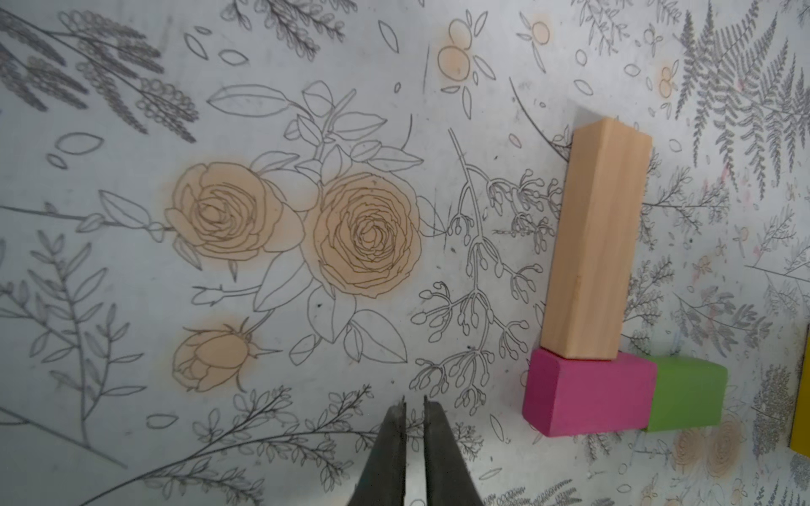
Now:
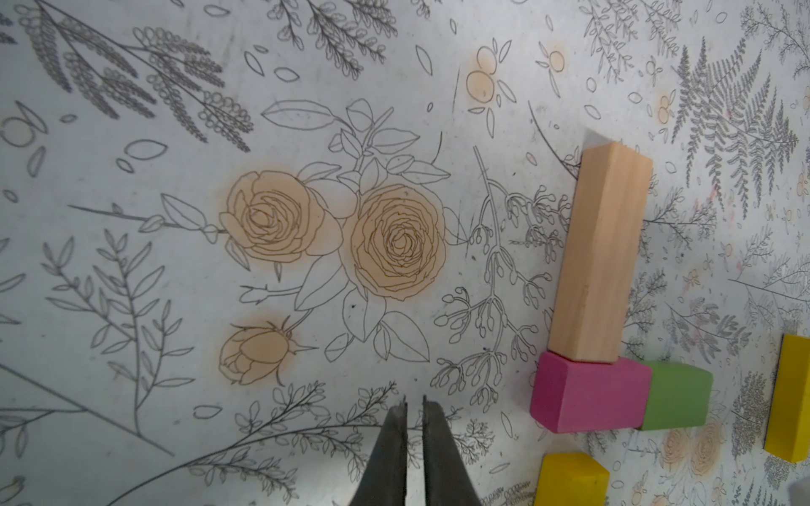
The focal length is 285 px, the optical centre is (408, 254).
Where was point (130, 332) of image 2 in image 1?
[73, 339]
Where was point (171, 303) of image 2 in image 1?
[116, 307]
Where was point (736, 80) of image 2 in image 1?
[749, 47]
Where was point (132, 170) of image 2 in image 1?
[65, 165]
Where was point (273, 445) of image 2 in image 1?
[236, 455]
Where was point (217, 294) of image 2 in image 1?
[167, 296]
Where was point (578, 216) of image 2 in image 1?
[569, 201]
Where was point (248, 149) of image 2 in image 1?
[194, 140]
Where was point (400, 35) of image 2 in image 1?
[361, 10]
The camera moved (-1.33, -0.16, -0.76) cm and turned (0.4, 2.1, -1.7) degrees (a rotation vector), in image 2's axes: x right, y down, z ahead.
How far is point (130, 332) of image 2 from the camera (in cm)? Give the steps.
Match in image 1: (73, 339)
Lens distortion: small
Without the rotation = (73, 339) rotated by (-0.4, -2.1, 1.7) degrees = (44, 335)
Disparity in x = 44 - 130 = -86 px
Pixels from centre = 44 - 408 = -364 px
Depth = (focal length * move right - pixels from centre * move ahead) / disparity = (285 * (-1.33) - (-364) * (-0.76)) / (-86) = (-379.05 - 276.64) / (-86) = -655.69 / (-86) = 7.6 cm
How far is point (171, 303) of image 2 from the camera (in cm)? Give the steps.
Match in image 1: (116, 307)
Lens distortion: small
Without the rotation = (116, 307) rotated by (-0.4, -2.1, 1.7) degrees = (92, 302)
Disparity in x = 92 - 171 = -79 px
Pixels from centre = 92 - 408 = -316 px
Depth = (focal length * move right - pixels from centre * move ahead) / disparity = (285 * (-1.33) - (-316) * (-0.76)) / (-79) = (-379.05 - 240.16) / (-79) = -619.21 / (-79) = 7.8 cm
